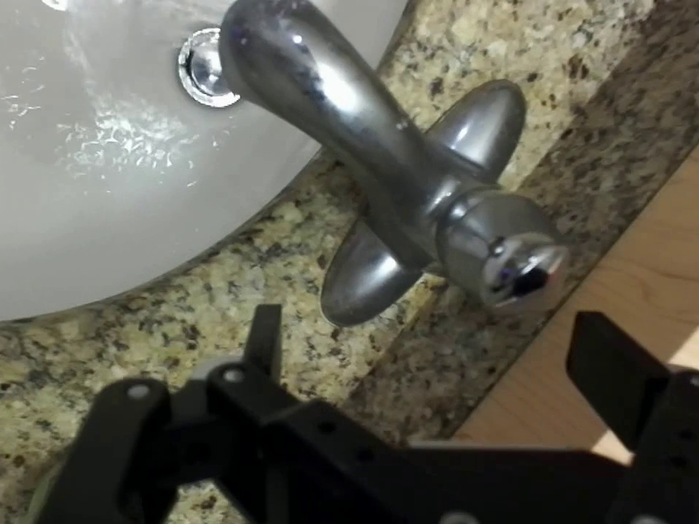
Please tell me the depth of the faucet near (x=391, y=161) as seen from the camera.
About 0.212 meters from the camera.
Could you work out the distance between the point at (x=20, y=418) and the faucet near (x=391, y=161)?
My estimate is 0.222 meters.
For this image, determine the depth of the point at (x=69, y=424).
Maybe 0.273 meters.
I wonder if the point at (x=20, y=418) is further away from the camera than the point at (x=359, y=362).
Nope.
Need depth of the point at (x=220, y=207) from the camera.
Approximately 0.279 meters.
Could you estimate how far the point at (x=558, y=426) is from the camera?
That's 0.224 meters.
how far away is the point at (x=617, y=145) from the camera in this shot
0.287 meters, roughly.
Can you tell how far the point at (x=49, y=411) is from the camera?
0.267 meters from the camera.
